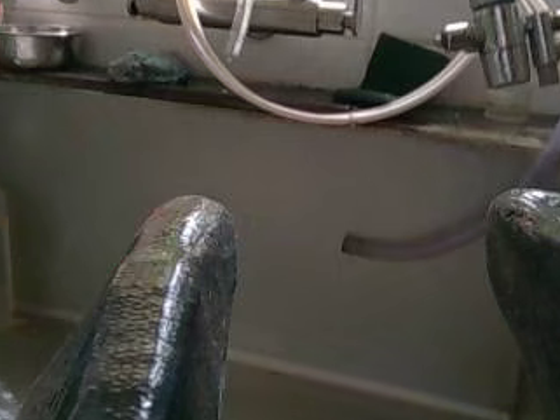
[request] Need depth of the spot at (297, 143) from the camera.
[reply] Estimated at 0.523 metres.
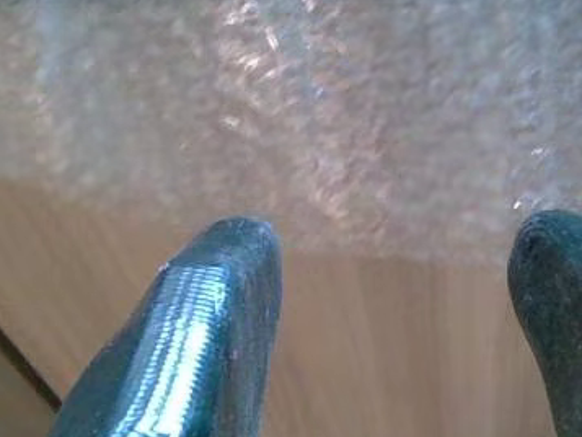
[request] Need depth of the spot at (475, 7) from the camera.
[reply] Estimated at 0.162 metres.
